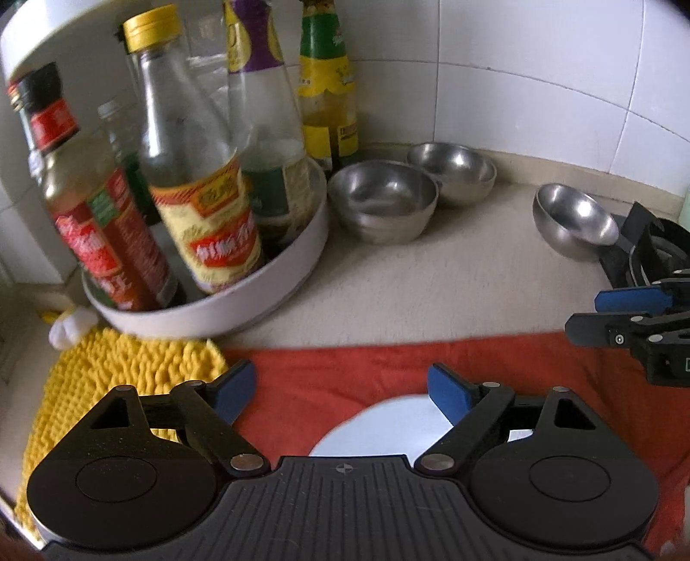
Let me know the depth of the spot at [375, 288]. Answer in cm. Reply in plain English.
That's 30.5 cm.
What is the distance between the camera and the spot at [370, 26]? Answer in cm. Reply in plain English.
The depth is 29.8 cm.
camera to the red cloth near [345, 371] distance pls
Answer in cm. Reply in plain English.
Estimated at 24.8 cm.
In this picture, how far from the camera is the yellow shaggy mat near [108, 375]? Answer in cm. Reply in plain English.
The yellow shaggy mat near [108, 375] sits about 23.4 cm away.
